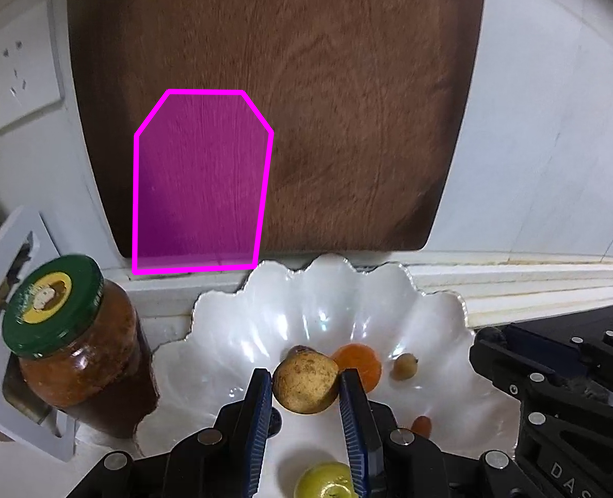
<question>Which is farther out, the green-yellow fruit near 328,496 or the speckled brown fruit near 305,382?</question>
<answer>The green-yellow fruit.</answer>
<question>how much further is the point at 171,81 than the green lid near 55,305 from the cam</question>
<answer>Around 23 mm.</answer>
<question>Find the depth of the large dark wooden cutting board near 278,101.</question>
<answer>Around 183 mm.</answer>
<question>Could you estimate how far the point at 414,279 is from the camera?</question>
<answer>Around 322 mm.</answer>
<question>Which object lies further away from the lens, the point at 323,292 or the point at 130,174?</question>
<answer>The point at 323,292.</answer>
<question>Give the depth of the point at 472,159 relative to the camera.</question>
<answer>Around 252 mm.</answer>
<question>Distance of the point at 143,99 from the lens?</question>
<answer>Around 168 mm.</answer>
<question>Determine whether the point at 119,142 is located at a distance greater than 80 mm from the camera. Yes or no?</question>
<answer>Yes.</answer>
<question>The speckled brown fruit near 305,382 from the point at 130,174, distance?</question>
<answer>Around 185 mm.</answer>
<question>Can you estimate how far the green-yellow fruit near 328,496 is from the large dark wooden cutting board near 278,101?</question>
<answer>Around 244 mm.</answer>
